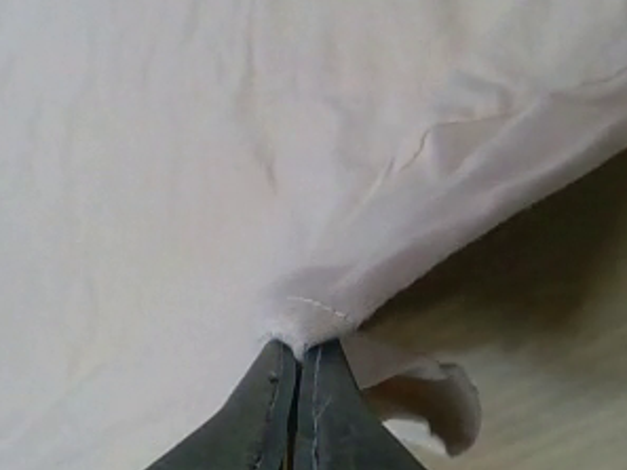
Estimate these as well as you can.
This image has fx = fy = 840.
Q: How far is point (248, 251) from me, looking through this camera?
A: Measured from the camera, point (248, 251) is 40.9 centimetres away.
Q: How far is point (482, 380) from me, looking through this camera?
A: Measured from the camera, point (482, 380) is 33.3 centimetres away.
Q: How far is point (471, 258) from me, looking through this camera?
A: Measured from the camera, point (471, 258) is 33.1 centimetres away.
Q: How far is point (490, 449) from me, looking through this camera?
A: Measured from the camera, point (490, 449) is 33.3 centimetres away.
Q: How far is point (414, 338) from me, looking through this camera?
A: Measured from the camera, point (414, 338) is 35.2 centimetres away.
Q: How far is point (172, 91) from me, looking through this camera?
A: Measured from the camera, point (172, 91) is 43.2 centimetres away.
